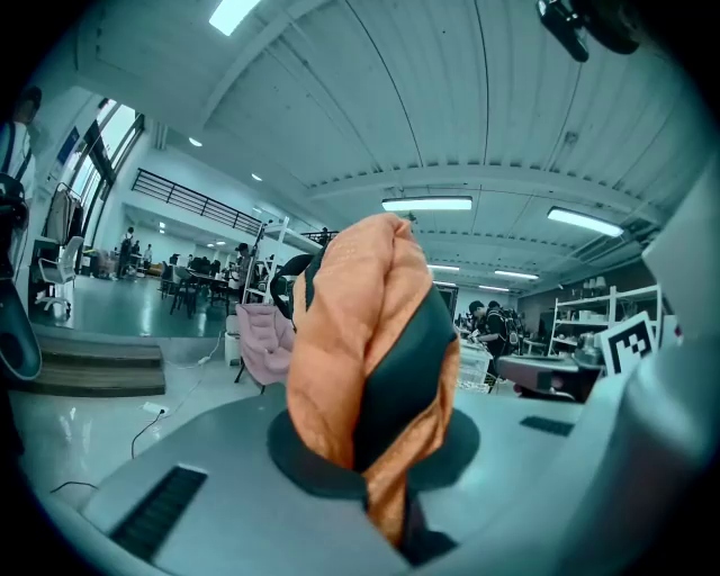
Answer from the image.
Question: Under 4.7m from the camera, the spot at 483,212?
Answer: Yes.

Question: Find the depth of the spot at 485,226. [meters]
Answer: 2.690

